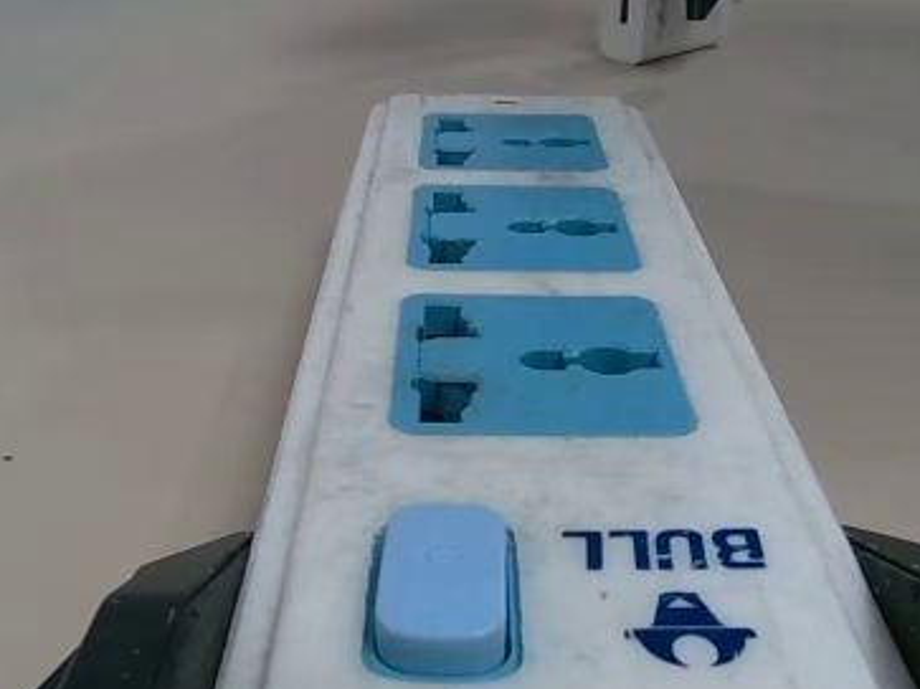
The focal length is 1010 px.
will need to grip the blue switch, how wide is it
Tell me briefly. I'd say 1 centimetre.
